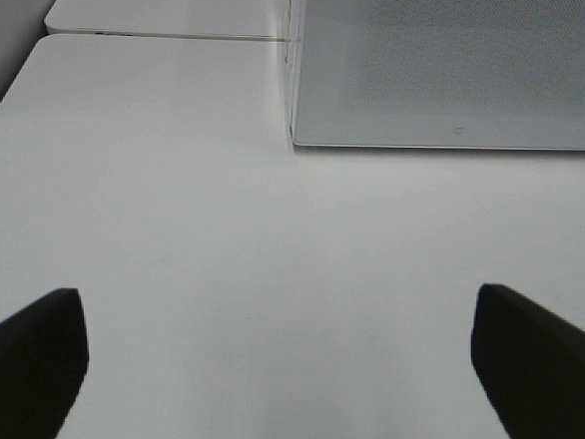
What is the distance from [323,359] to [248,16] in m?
0.53

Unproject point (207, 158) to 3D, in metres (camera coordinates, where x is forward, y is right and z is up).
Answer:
(0.508, -0.089, 0.064)

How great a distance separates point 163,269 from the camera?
41.6 centimetres

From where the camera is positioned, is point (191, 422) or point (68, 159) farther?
point (68, 159)

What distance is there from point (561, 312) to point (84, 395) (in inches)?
14.41

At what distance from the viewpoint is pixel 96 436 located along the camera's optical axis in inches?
12.99

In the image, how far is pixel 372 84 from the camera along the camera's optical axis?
17.69 inches

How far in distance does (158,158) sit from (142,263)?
0.13m

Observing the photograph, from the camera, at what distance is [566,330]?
3.87 inches

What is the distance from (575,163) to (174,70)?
0.47 metres

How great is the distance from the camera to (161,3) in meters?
0.72

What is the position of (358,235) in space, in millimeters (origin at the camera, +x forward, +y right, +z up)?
(447, 60, -15)

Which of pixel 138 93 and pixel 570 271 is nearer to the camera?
pixel 570 271

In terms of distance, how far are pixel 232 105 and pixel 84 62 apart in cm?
20.9

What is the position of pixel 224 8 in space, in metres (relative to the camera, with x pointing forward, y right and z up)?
(0.717, -0.101, 0.313)

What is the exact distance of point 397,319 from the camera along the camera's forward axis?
1.297 ft

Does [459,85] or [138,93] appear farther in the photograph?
[138,93]

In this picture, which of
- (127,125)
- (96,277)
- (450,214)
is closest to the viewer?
(96,277)

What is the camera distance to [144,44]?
25.44 inches

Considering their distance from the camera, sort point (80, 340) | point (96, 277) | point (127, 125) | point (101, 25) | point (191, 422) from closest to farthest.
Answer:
point (80, 340) < point (191, 422) < point (96, 277) < point (127, 125) < point (101, 25)

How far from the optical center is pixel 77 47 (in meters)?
0.64

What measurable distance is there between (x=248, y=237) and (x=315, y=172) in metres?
0.11

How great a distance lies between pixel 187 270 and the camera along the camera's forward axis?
41.7 cm
